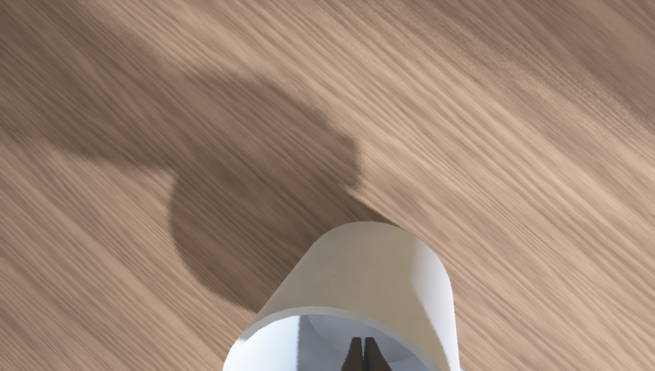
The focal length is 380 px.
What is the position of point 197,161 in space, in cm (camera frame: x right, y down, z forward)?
(-7.9, -1.4, 23.3)

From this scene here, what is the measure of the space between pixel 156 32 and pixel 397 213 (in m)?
0.172

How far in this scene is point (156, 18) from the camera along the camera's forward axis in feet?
0.718

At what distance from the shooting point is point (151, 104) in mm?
232

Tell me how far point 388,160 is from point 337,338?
4.43 inches

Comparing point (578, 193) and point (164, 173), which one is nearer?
point (578, 193)

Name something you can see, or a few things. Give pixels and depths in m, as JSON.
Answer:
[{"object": "mug", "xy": [362, 290], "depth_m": 0.139}]

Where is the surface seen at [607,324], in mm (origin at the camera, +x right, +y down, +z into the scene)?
(141, 70, 193)

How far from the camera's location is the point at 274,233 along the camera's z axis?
9.08 inches

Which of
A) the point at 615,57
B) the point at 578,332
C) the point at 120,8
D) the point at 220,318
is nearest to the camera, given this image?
the point at 615,57

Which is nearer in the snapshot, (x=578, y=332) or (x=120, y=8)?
(x=578, y=332)

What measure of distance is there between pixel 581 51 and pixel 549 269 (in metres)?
0.105

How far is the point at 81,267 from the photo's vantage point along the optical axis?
27.8cm

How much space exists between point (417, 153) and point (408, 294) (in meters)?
0.079

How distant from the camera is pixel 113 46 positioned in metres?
0.230

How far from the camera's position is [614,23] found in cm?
16.5

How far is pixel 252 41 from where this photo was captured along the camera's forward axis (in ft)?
0.681

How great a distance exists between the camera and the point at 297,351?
20.9cm
